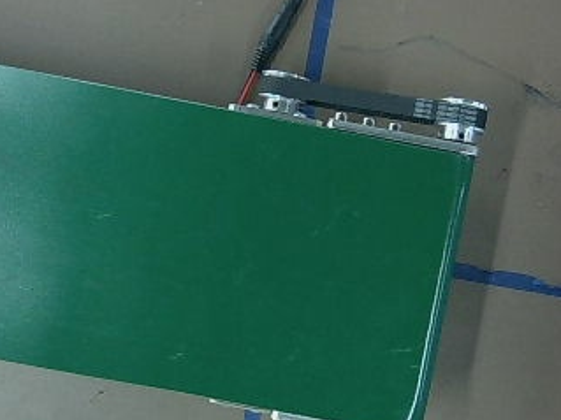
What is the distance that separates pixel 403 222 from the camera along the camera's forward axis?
1.379 ft

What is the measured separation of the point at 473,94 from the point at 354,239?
13.6 cm

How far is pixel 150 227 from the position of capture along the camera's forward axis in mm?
423

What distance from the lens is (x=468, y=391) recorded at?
49.4cm

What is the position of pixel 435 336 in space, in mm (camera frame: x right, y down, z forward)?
(81, 67, 423)

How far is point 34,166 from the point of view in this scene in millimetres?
423

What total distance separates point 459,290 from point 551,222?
7.0cm

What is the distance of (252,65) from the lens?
19.29 inches

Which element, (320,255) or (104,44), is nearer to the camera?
(320,255)

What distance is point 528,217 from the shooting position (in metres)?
0.492

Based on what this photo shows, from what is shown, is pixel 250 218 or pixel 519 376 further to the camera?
pixel 519 376

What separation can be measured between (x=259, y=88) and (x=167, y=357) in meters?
0.170

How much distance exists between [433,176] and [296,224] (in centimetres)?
7.5

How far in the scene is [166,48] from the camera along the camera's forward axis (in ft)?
1.611

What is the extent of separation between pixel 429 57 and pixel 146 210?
0.196m

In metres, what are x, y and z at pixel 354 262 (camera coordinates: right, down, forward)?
(0.038, 0.028, 0.421)

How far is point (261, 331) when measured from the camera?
1.385 ft

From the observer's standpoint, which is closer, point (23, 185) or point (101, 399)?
point (23, 185)

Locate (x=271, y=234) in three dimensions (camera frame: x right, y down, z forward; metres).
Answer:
(-0.004, 0.013, 0.422)

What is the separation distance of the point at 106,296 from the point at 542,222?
10.33 inches

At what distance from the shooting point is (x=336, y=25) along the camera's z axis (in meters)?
0.491
